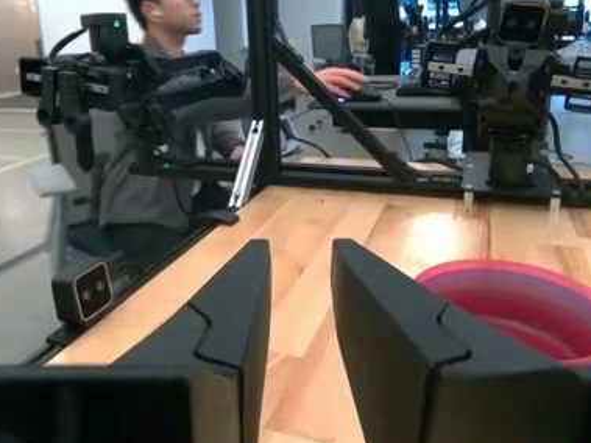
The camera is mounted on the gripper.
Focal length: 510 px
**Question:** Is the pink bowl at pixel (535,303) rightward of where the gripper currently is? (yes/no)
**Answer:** yes

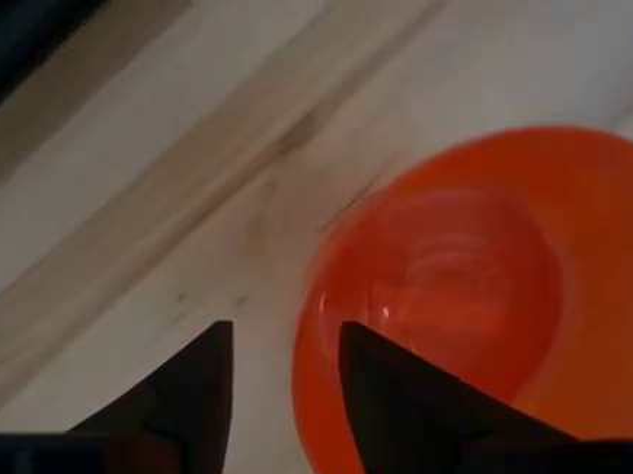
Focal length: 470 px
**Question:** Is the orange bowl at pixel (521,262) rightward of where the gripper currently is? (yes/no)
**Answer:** yes

